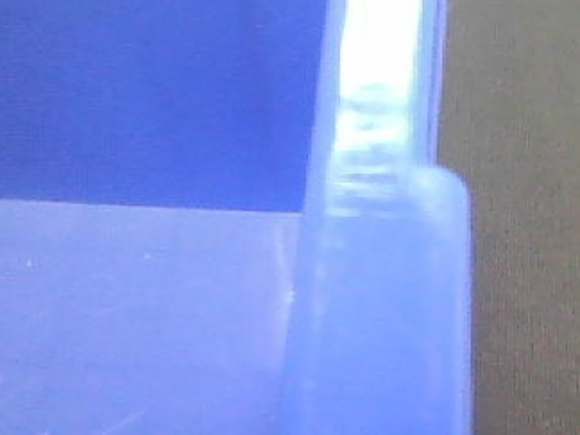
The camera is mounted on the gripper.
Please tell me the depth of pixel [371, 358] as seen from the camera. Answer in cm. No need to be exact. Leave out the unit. 10
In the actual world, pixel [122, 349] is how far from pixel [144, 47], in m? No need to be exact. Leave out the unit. 0.10
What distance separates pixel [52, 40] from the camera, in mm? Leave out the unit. 268
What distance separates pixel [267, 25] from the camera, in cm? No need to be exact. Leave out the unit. 25
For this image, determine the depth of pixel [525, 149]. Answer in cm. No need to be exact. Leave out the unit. 55
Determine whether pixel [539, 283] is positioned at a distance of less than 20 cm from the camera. no
